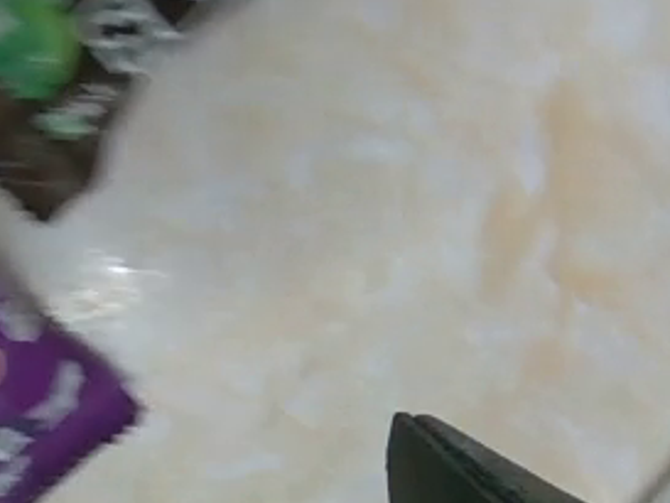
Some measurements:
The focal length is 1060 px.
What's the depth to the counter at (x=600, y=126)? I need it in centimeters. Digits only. 24.9
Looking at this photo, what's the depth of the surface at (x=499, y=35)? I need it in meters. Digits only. 0.230
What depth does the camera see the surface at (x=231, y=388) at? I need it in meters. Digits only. 0.240
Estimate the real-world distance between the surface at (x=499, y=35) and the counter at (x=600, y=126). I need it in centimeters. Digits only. 3.4
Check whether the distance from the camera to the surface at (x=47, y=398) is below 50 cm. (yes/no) yes
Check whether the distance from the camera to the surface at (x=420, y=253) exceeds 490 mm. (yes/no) no
